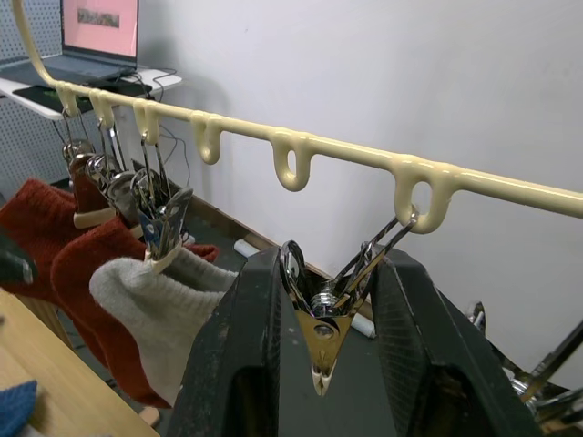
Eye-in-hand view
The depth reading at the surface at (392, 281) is 81 mm.
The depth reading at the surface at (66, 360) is 310 mm.
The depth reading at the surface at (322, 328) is 97 mm.
